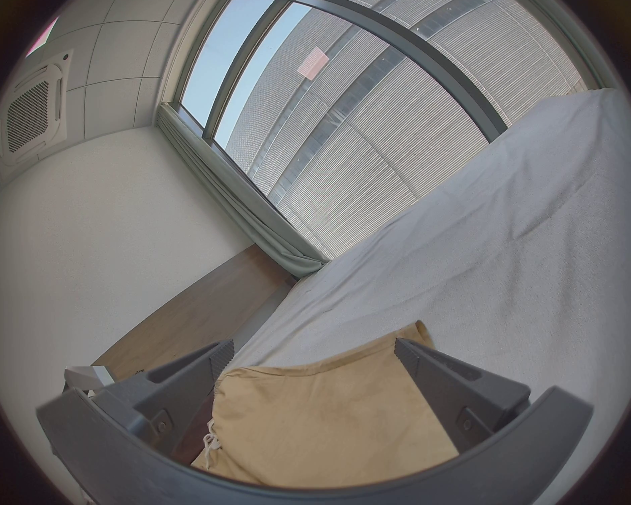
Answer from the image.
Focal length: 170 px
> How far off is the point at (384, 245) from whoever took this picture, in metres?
It's 0.618 metres away.
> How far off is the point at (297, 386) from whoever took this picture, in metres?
It's 0.279 metres away.
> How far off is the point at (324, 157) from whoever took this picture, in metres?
It's 0.991 metres away.
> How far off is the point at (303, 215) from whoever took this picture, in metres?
It's 1.228 metres away.
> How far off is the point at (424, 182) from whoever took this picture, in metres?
It's 0.818 metres away.
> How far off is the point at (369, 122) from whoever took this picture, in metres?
It's 0.801 metres away.
